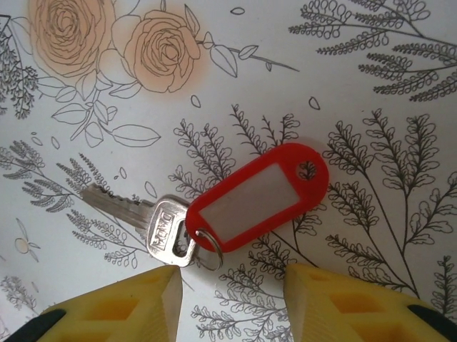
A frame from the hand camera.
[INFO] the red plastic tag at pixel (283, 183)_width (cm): 2.2
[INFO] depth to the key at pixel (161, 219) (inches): 4.0
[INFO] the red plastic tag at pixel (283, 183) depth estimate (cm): 8.4
